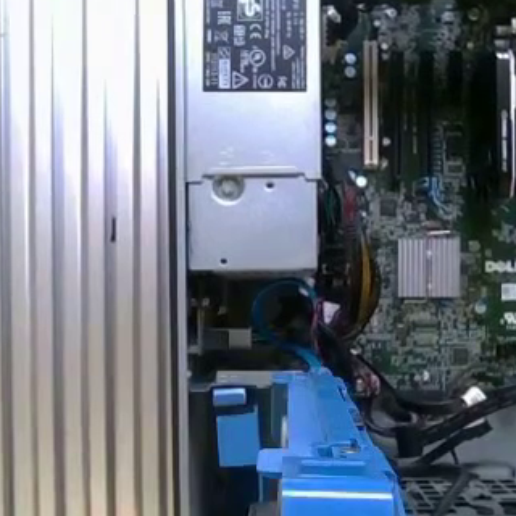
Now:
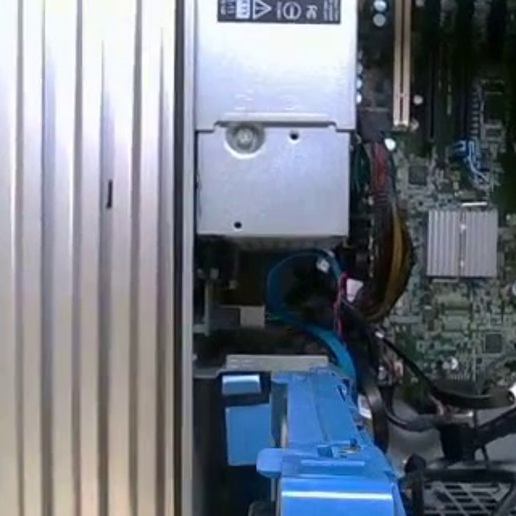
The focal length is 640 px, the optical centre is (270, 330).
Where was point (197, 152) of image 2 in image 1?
[188, 200]
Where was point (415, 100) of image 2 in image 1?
[383, 142]
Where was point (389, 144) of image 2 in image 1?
[360, 181]
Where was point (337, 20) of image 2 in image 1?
[304, 88]
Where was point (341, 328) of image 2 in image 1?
[317, 347]
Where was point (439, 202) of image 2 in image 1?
[408, 231]
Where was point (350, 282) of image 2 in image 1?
[327, 305]
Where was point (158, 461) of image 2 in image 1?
[161, 470]
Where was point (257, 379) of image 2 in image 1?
[243, 392]
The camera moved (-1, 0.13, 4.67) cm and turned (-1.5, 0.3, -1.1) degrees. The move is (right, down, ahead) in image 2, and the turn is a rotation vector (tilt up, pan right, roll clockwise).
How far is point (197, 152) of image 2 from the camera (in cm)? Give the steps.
In image 1: (188, 200)
Lens distortion: small
Without the rotation = (188, 200) rotated by (1.5, -0.3, 1.1) degrees = (187, 181)
Shift in y = 181 - 152 = 29 px
Pixels from centre = 181 - 330 = -149 px
Depth = (focal length · move down - pixels from centre · move ahead) / shift = (640 · 0.13 - (-149) · 4.67) / 29 = (83.2 - (-695.83)) / 29 = 779.03 / 29 = 26.9 cm
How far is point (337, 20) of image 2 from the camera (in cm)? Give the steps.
In image 1: (304, 88)
Lens distortion: small
Without the rotation = (304, 88) rotated by (1.5, -0.3, 1.1) degrees = (306, 69)
Shift in y = 69 - 20 = 49 px
Pixels from centre = 69 - 330 = -261 px
Depth = (focal length · move down - pixels from centre · move ahead) / shift = (640 · 0.13 - (-261) · 4.67) / 49 = (83.2 - (-1218.87)) / 49 = 1302.07 / 49 = 26.6 cm
